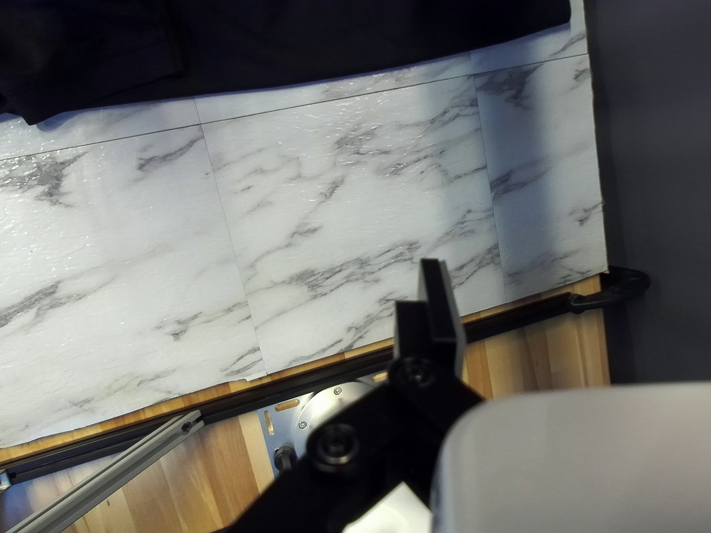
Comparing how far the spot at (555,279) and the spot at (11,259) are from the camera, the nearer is the spot at (11,259).
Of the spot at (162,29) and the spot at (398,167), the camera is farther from the spot at (398,167).
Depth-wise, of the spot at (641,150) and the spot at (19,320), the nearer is the spot at (19,320).
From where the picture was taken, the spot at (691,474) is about 6.5 cm away.
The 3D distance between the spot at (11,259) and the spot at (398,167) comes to 39.7 cm.
